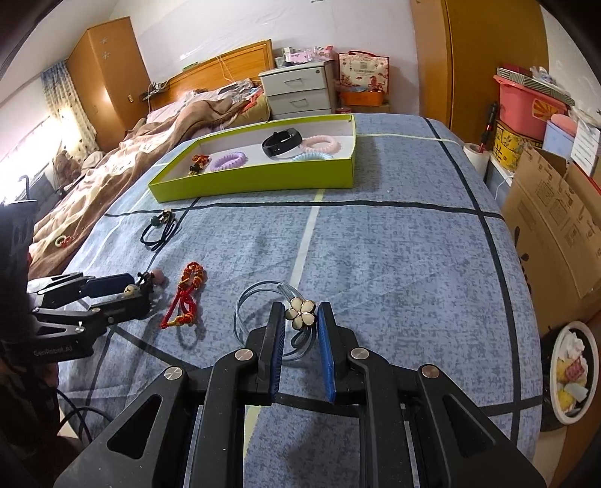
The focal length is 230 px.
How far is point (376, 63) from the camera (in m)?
1.07
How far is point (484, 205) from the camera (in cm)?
16.6
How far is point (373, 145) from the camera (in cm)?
27.1
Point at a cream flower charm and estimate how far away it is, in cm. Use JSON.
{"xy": [301, 314], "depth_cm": 11.1}
